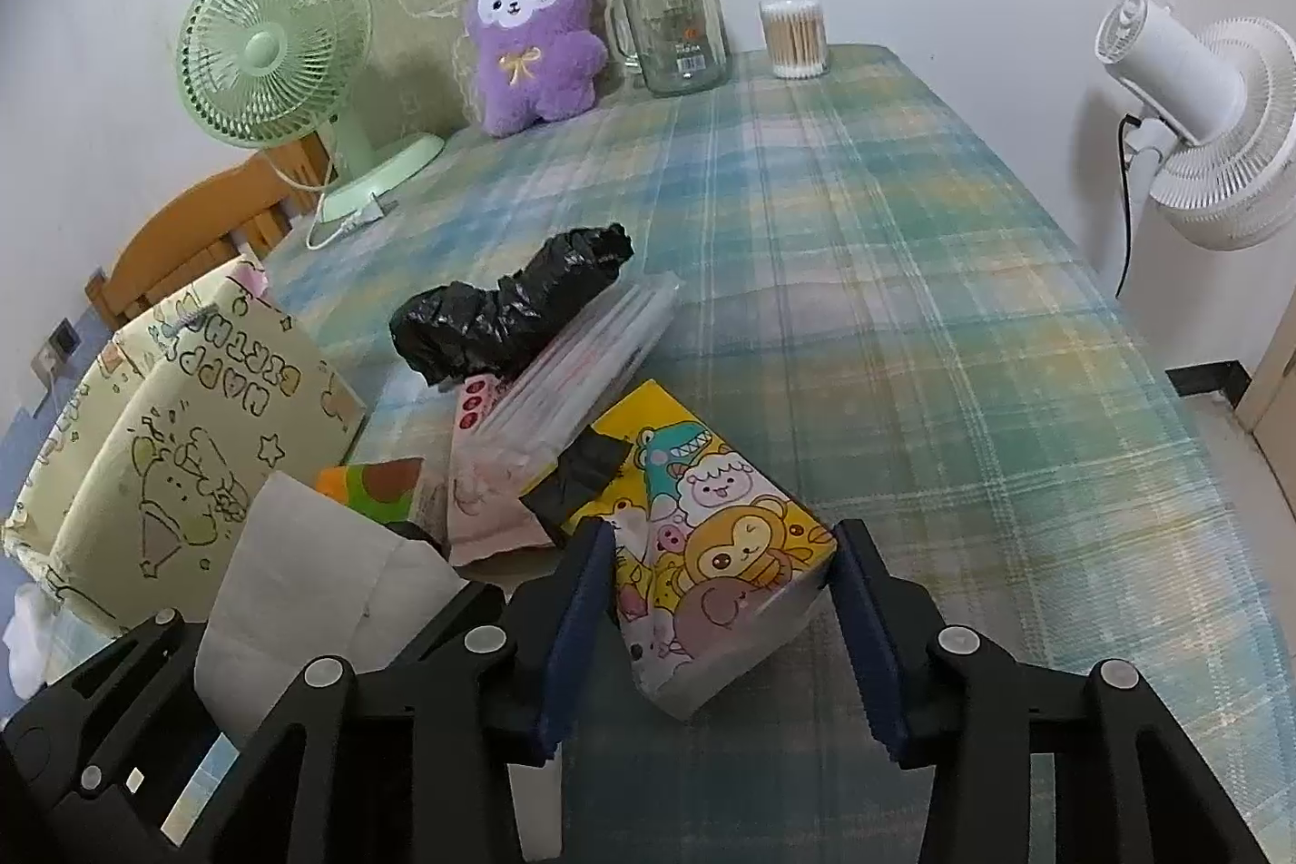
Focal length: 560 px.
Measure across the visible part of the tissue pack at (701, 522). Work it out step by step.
Physical size ≈ 4.8 cm
Edges: (617, 624), (750, 464)
Size in pixels = √((750 - 617)² + (624 - 464)²) = 208 px
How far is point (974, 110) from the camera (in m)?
0.56
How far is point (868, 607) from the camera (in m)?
0.09
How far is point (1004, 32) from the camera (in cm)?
48.4
